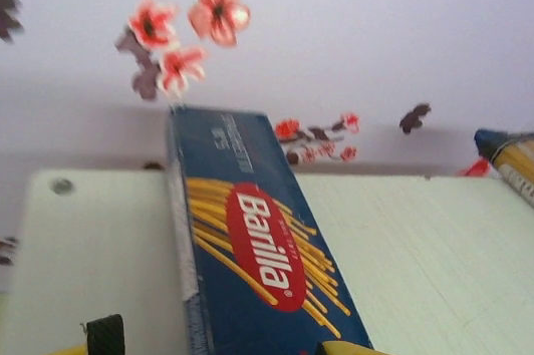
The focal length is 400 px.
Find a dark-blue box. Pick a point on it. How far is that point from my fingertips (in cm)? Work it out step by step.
Where the fingertips would meet: pixel (220, 335), depth ≈ 9.5 cm
Dark-blue box: pixel (266, 295), depth ≈ 16.2 cm
Forward = object depth − fingertip depth = 16.2 − 9.5 = 6.7 cm
Right of the fingertips ≈ 2.0 cm
Down from the fingertips ≈ 0.4 cm
Distance = √(forward² + right² + down²) = √(6.7² + 2.0² + 0.4²) = 7.0 cm
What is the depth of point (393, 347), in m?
0.20
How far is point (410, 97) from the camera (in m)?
0.46
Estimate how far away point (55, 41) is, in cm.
36.2
